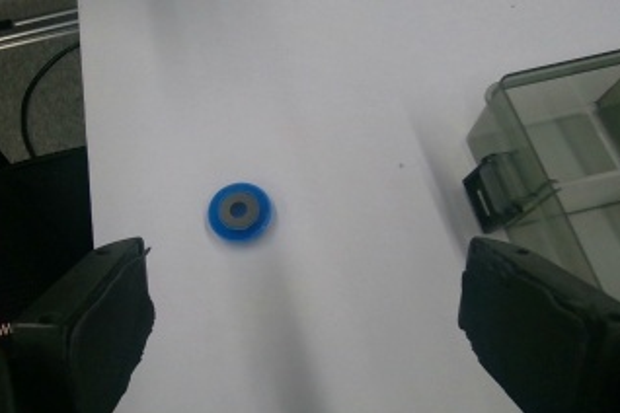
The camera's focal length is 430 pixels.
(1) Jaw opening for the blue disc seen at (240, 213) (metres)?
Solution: 0.028 m
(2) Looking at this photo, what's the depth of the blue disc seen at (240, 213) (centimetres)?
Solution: 19.5 cm
